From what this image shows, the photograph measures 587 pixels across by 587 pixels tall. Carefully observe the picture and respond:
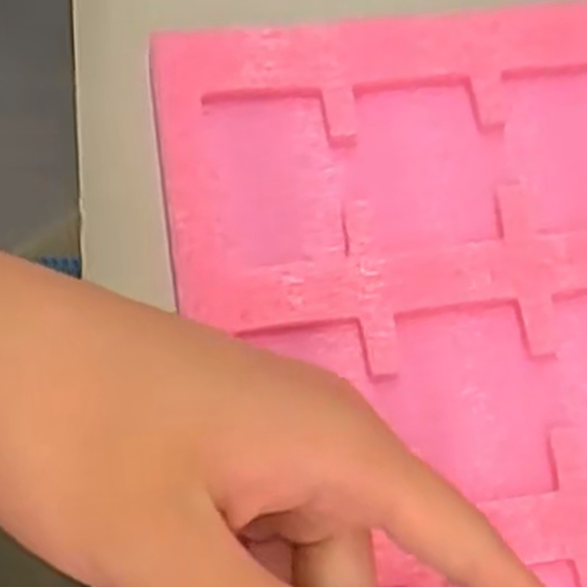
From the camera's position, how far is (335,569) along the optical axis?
0.238 m

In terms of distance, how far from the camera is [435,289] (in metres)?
0.318

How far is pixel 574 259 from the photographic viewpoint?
322mm

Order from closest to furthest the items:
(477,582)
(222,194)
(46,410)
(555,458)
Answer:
(46,410) → (477,582) → (555,458) → (222,194)

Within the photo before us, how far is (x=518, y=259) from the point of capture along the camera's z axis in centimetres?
32.2

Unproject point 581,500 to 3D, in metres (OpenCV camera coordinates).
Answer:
(0.089, 0.064, 0.291)

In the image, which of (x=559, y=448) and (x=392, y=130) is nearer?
(x=559, y=448)

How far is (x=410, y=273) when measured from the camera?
320 mm

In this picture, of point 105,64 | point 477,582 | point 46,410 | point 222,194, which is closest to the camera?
point 46,410

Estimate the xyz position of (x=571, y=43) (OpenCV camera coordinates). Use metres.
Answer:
(0.100, -0.090, 0.352)

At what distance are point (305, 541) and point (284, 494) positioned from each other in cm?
3.3

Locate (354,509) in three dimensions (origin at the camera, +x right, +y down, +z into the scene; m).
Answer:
(0.014, 0.049, 0.219)

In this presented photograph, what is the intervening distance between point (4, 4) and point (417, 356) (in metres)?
1.116

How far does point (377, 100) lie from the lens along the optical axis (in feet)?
1.136

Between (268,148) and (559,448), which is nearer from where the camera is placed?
(559,448)

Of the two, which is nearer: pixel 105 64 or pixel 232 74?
pixel 232 74

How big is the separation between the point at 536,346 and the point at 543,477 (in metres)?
0.044

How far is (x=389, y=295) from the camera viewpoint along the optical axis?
31.7 cm

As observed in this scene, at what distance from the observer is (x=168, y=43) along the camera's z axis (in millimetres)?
344

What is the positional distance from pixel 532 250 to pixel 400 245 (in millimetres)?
45

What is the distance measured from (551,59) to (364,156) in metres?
0.079

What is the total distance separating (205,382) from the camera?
21.3 cm

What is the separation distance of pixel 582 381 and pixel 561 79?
113 mm
